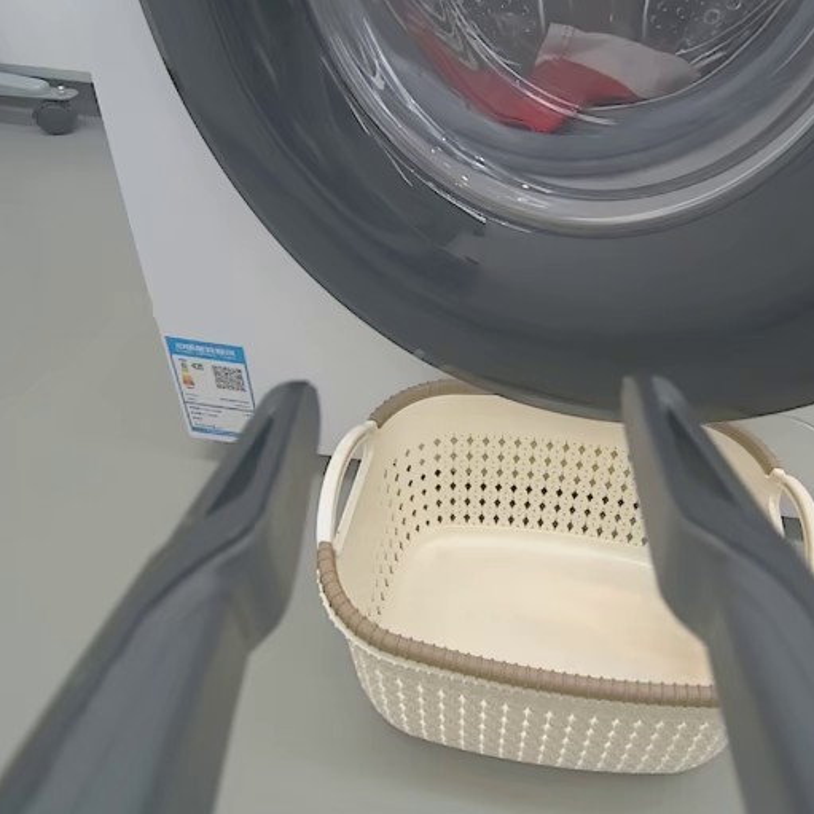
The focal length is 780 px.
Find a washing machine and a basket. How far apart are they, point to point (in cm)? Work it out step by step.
Washing machine: at (660, 26), depth ≈ 50.0 cm
Basket: at (518, 515), depth ≈ 62.1 cm
Difference across the image ≈ 35.4 cm
Depth difference = 62.1 − 50.0 = 12.1 cm
Distance = √(difference across the image² + depth difference²) = √(35.4² + 12.1²) = 37.4 cm
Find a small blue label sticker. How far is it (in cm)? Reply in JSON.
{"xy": [214, 387], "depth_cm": 64.5}
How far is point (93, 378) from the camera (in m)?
0.78
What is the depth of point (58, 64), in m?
1.25
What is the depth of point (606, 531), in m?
0.62
